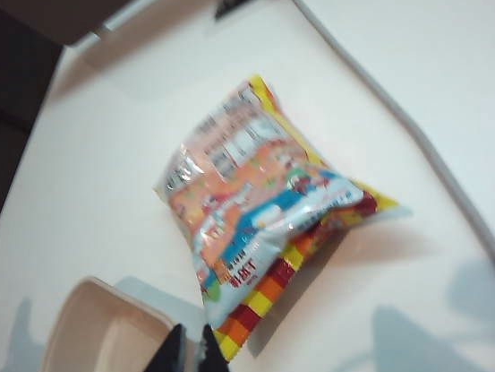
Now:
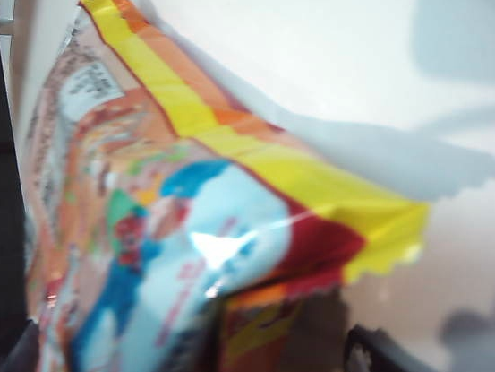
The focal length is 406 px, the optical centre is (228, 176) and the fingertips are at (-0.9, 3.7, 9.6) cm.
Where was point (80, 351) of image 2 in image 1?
[250, 217]
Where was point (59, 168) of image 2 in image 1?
[241, 152]
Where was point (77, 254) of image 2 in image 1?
[249, 186]
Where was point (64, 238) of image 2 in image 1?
[237, 179]
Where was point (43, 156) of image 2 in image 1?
[220, 143]
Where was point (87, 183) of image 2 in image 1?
[275, 162]
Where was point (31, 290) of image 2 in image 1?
[185, 197]
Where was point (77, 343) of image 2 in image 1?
[247, 214]
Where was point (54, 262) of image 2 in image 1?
[224, 187]
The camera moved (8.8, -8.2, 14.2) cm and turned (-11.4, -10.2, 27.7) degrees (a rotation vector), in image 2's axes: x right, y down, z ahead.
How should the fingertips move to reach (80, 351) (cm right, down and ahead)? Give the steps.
Match in image 1: (250, 217)
Lens distortion: small
With the camera's turn undone = (250, 217) rotated by (11.4, 10.2, -27.7) degrees = (319, 106)
Disparity in y = 106 - 351 = -245 px
Pixels from centre = 106 - 176 = -70 px
Depth = (focal length × move down - pixels from centre × move ahead) / disparity = (406 × (-8.2) - (-70) × 14.2) / (-245) = (-3329.2 - (-994)) / (-245) = -2335.2 / (-245) = 9.5 cm
Right of the camera = (x - centre x) × depth / focal length = (80 - 228) × 9.5 / 406 = -3.5 cm
Down from the camera = (y - centre y) × depth / focal length = (351 - 176) × 9.5 / 406 = 4.1 cm
From the fingertips = (right, down, depth) - fingertips = (-3.5, 4.1, 9.5) - (-0.9, 3.7, 9.6) = (-2.6, 0.4, -0.1) cm
Would closing now pinch that exact spot? maybe
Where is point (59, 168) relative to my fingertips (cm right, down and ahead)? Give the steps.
Match in image 1: (241, 152)
Lens distortion: small
With the camera's turn undone = (241, 152) rotated by (11.4, 10.2, -27.7) degrees = (280, 49)
Disparity in x = 280 - 59 = 221 px
Pixels from centre = 280 - 228 = 52 px
Depth = (focal length × move right - pixels from centre × move ahead) / disparity = (406 × 8.8 - 52 × 14.2) / 221 = (3572.8 - 738.4) / 221 = 2834.4 / 221 = 12.8 cm
Right of the camera = (x - centre x) × depth / focal length = (59 - 228) × 12.8 / 406 = -5.3 cm
Down from the camera = (y - centre y) × depth / focal length = (168 - 176) × 12.8 / 406 = -0.3 cm
From the fingertips = (right, down, depth) - fingertips = (-5.3, -0.3, 12.8) - (-0.9, 3.7, 9.6) = (-4.4, -4.0, 3.2) cm
Would closing now pinch that exact spot? no
